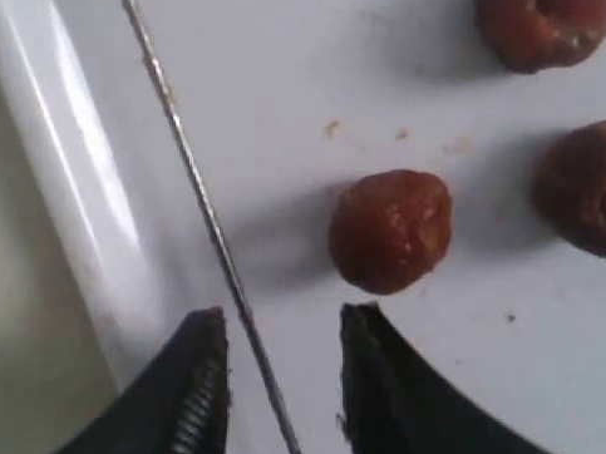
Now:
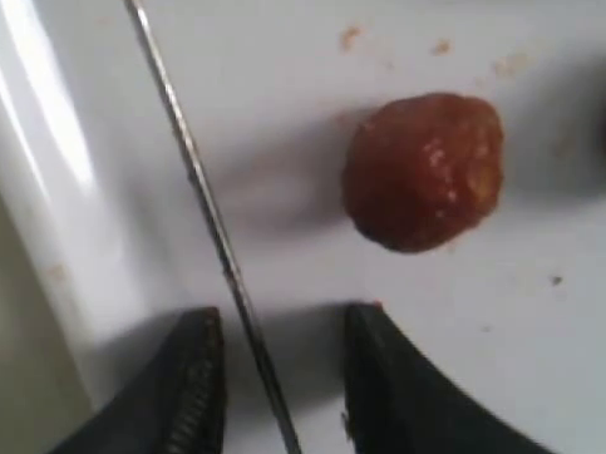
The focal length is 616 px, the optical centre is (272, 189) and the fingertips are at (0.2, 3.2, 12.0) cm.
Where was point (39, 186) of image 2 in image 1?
[95, 248]
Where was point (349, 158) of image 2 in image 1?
[334, 221]
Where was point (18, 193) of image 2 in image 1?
[78, 254]
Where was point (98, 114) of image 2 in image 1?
[142, 192]
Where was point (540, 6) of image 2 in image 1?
[473, 103]
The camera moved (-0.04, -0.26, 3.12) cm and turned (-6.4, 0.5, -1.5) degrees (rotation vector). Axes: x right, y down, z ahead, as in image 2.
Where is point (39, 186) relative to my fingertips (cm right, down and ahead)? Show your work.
Same point in image 1: (95, 248)
Lens distortion: small
Without the rotation = (95, 248) rotated by (6.4, -0.5, 1.5) degrees = (89, 174)
Disparity in x = 89 − 39 = 50 px
Pixels from centre = 89 − 272 = -183 px
Depth = (focal length × move right − pixels from centre × move ahead) ÷ disparity = (616 × (-0.04) − (-183) × 3.12) ÷ 50 = (-24.64 − (-570.96)) ÷ 50 = 546.32 ÷ 50 = 10.9 cm
Right of the camera = (x − centre x) × depth ÷ focal length = (39 − 272) × 10.9 ÷ 616 = -4.1 cm
Down from the camera = (y − centre y) × depth ÷ focal length = (186 − 189) × 10.9 ÷ 616 = -0.1 cm
Offset = (right, down, depth) − fingertips = (-4.1, -0.1, 10.9) − (0.2, 3.2, 12.0) = (-4.3, -3.3, -1.1) cm
Is that point where the fingertips would close? no
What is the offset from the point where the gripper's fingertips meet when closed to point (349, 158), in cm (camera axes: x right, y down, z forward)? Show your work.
Same point in image 1: (334, 221)
Lens distortion: small
Without the rotation = (334, 221) rotated by (6.4, -0.5, 1.5) degrees = (329, 154)
Disparity in x = 329 − 349 = -20 px
Pixels from centre = 329 − 272 = 57 px
Depth = (focal length × move right − pixels from centre × move ahead) ÷ disparity = (616 × (-0.04) − 57 × 3.12) ÷ (-20) = (-24.64 − 177.84) ÷ (-20) = -202.48 ÷ (-20) = 10.1 cm
Right of the camera = (x − centre x) × depth ÷ focal length = (349 − 272) × 10.1 ÷ 616 = 1.3 cm
Down from the camera = (y − centre y) × depth ÷ focal length = (158 − 189) × 10.1 ÷ 616 = -0.5 cm
Offset = (right, down, depth) − fingertips = (1.3, -0.5, 10.1) − (0.2, 3.2, 12.0) = (1.1, -3.7, -1.9) cm
Is that point where the fingertips would close? no
